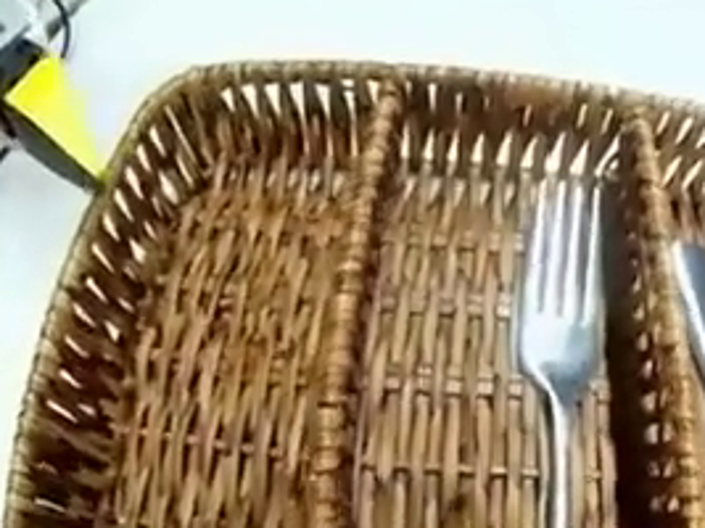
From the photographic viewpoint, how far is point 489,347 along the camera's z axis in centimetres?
15.8

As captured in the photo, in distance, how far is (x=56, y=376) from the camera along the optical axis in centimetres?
14.0

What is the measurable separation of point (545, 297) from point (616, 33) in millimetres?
179

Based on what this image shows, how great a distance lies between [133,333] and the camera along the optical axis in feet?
0.587

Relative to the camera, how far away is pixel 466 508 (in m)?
0.135

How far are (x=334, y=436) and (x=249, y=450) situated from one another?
50 mm

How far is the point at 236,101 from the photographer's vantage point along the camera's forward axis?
19.3cm

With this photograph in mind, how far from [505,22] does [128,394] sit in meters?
0.237

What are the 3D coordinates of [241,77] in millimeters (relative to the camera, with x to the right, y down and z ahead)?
(-42, -64, 186)

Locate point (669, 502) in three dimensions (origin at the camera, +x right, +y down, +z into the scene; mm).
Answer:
(73, 56, 107)

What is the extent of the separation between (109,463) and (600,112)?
0.634ft

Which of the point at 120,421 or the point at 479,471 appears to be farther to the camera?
the point at 120,421

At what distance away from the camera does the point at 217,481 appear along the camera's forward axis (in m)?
0.153

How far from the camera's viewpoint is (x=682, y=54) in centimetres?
24.1

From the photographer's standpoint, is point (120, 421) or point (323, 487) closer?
point (323, 487)

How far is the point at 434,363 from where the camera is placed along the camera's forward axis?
0.158 metres
